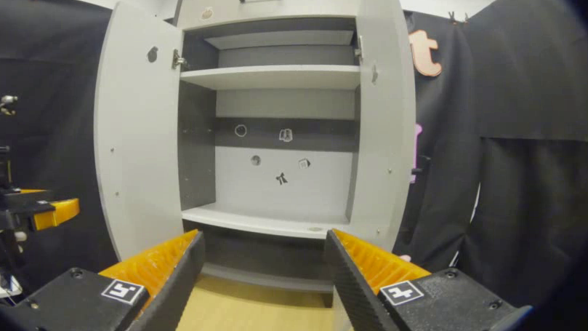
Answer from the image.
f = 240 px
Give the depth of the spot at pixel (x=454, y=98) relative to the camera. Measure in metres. Estimated at 0.250 metres.
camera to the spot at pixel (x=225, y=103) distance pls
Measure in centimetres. I'd estimate 23.1 centimetres.
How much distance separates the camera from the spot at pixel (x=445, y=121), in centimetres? Somewhere near 25.8 centimetres.
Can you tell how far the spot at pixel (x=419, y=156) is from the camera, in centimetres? It's about 26.9 centimetres away.
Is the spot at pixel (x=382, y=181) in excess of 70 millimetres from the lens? Yes
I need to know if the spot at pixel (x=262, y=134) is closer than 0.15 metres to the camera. No
